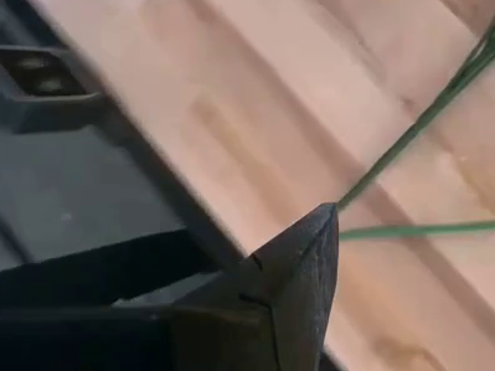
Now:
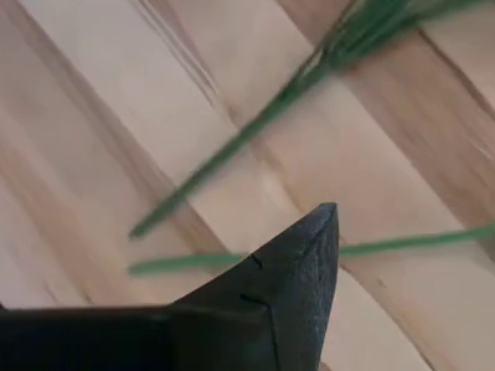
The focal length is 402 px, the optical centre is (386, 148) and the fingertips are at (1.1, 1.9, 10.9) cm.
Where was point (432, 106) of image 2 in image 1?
out of view
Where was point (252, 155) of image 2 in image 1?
[427, 141]
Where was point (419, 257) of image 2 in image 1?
out of view
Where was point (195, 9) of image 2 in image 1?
[368, 15]
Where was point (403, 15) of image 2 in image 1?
out of view
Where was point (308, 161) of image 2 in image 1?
[479, 143]
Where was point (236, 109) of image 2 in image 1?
[411, 100]
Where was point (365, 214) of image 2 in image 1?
out of view
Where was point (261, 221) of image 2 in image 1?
[440, 198]
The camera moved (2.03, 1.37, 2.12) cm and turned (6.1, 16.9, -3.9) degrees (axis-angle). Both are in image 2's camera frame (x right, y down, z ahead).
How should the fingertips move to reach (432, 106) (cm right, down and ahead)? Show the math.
In image 1: out of view, so can't triangulate
Depth: about 17.9 cm
Right of the camera = (x - centre x) * depth / focal length = (432 - 386) * 17.9 / 402 = 2.0 cm
Down from the camera = (y - centre y) * depth / focal length = (106 - 148) * 17.9 / 402 = -1.9 cm
From the fingertips = (right, down, depth) - fingertips = (2.0, -1.9, 17.9) - (1.1, 1.9, 10.9) = (0.9, -3.8, 7.0) cm
If I closed now, would that point be between the fingertips? no
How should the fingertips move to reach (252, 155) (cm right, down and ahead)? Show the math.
In image 1: (427, 141)
Lens distortion: small
Corrected for the turn = (427, 141) rotated by (-6.1, -16.9, 3.9) degrees = (306, 183)
Shift in x = 306 - 252 = 54 px
Pixels from centre = 306 - 386 = -80 px
Depth = (focal length * move right - pixels from centre * move ahead) / shift = (402 * 2.03 - (-80) * 2.12) / 54 = (816.06 - (-169.6)) / 54 = 985.66 / 54 = 18.3 cm
Right of the camera = (x - centre x) * depth / focal length = (252 - 386) * 18.3 / 402 = -6.1 cm
Down from the camera = (y - centre y) * depth / focal length = (155 - 148) * 18.3 / 402 = 0.3 cm
From the fingertips = (right, down, depth) - fingertips = (-6.1, 0.3, 18.3) - (1.1, 1.9, 10.9) = (-7.2, -1.6, 7.4) cm
If I closed now, would that point be between the fingertips? no
